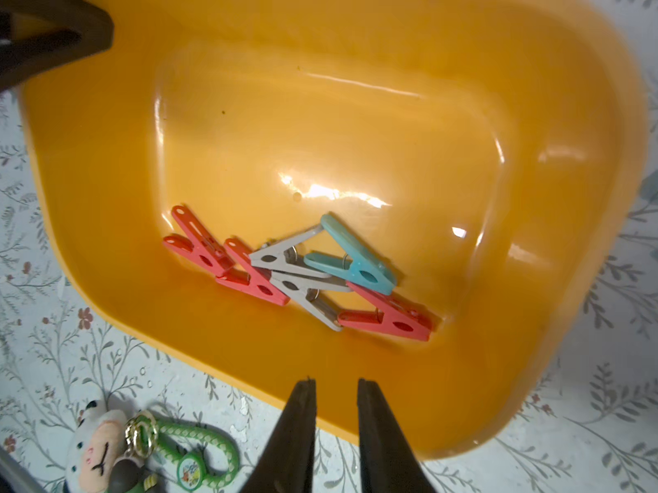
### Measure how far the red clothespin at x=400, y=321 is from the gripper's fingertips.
Around 7.9 cm to the red clothespin at x=400, y=321.

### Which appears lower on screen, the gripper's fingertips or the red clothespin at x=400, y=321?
The gripper's fingertips are lower in the picture.

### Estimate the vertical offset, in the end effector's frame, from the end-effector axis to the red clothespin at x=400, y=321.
You'd move 2.5 cm down.

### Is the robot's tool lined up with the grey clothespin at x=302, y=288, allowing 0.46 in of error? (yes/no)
no

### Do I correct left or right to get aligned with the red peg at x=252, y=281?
It's left for the red peg at x=252, y=281.

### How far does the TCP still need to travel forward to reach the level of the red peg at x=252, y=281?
I'd say 9.4 cm.

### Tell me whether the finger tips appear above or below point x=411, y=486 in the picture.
The finger tips appear above point x=411, y=486 in the picture.

